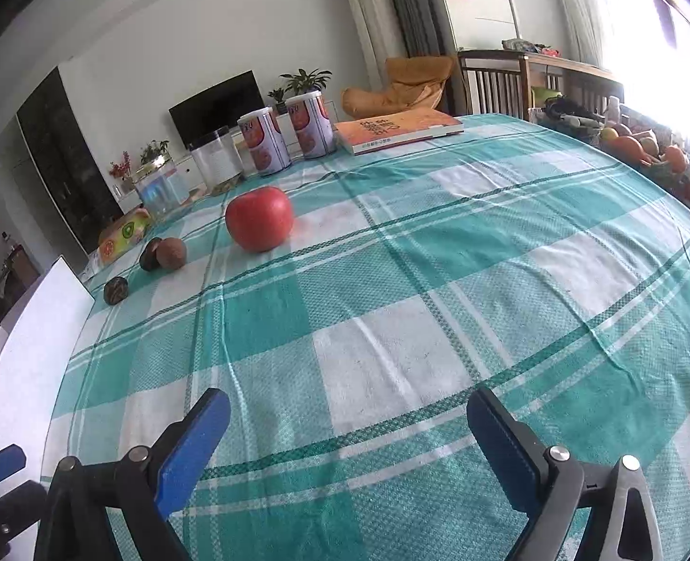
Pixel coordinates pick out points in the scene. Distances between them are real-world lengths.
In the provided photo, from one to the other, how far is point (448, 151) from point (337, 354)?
13.89 inches

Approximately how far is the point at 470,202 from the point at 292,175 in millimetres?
293

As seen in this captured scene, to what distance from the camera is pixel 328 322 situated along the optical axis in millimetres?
196

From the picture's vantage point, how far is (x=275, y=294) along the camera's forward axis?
0.768 ft

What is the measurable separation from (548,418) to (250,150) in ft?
1.78

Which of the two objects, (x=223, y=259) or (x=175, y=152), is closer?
(x=223, y=259)

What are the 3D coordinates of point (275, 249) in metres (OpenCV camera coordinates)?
(-0.068, -0.031, 0.284)

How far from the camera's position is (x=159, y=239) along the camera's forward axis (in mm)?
347

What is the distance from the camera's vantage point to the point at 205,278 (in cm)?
28.3

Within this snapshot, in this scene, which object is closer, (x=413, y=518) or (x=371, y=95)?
(x=413, y=518)

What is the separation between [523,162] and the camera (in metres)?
0.32

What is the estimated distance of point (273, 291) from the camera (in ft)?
0.78

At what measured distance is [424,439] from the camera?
12.2cm

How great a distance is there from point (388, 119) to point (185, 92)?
2711 millimetres

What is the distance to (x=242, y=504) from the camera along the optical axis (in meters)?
0.11

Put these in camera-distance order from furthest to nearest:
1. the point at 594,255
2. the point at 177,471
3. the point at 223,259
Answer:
the point at 223,259
the point at 594,255
the point at 177,471

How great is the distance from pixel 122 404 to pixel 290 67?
295.7 centimetres

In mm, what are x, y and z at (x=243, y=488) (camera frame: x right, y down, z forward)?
(-54, 106, 119)

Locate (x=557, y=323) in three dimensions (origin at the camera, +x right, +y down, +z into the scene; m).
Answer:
(0.131, 0.023, 0.146)

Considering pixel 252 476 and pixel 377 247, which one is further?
pixel 377 247

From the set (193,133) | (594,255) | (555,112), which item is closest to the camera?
(594,255)

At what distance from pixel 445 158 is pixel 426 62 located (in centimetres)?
207.1

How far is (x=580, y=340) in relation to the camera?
0.13 meters
